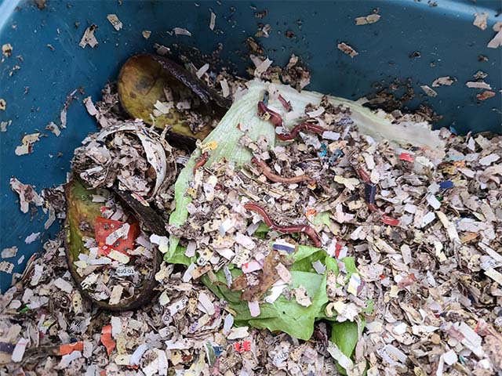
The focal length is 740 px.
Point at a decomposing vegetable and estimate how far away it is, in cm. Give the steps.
Pixel: (100, 232)
Edges: (65, 188), (140, 305)
Span in pixels = √((140 − 65)² + (305 − 188)²) = 139 px
Physical span ≈ 9.2 cm
Distance from the camera = focal length × physical span / span in pixels = 740 × 9.2 / 139 = 49.0 cm
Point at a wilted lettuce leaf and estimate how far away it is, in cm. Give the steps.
Pixel: (283, 306)
Edges: (233, 309), (352, 261)
Span in pixels = √((352 − 233)² + (309 − 261)²) = 128 px
Physical span ≈ 8.0 cm
Distance from the camera = focal length × physical span / span in pixels = 740 × 8.0 / 128 = 46.2 cm
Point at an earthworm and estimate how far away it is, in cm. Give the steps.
Pixel: (285, 228)
Edges: (244, 206), (321, 244)
Span in pixels = √((321 − 244)² + (244 − 206)²) = 86 px
Physical span ≈ 5.5 cm
Distance from the camera = focal length × physical span / span in pixels = 740 × 5.5 / 86 = 47.3 cm
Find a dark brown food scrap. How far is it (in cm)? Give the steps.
Pixel: (262, 278)
Edges: (241, 296), (280, 258)
Span in pixels = √((280 − 241)² + (296 − 258)²) = 54 px
Physical span ≈ 3.3 cm
Distance from the camera = focal length × physical span / span in pixels = 740 × 3.3 / 54 = 45.2 cm
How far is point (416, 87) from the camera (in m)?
0.502
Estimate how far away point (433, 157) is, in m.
0.507
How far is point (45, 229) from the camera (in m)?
0.486
